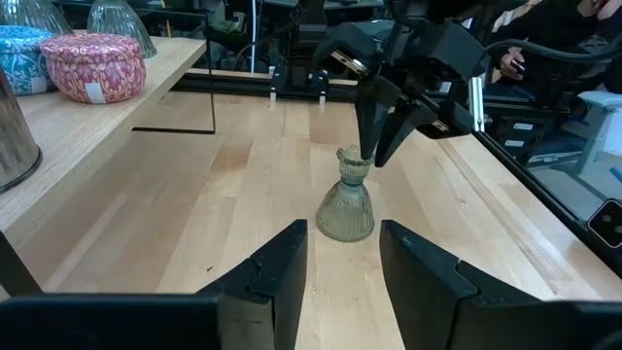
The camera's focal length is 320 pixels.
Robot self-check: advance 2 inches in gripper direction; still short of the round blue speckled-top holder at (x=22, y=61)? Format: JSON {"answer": true}
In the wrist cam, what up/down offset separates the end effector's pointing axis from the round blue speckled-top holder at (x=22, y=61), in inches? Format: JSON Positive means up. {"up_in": 2.3}
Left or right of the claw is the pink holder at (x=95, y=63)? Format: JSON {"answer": "left"}
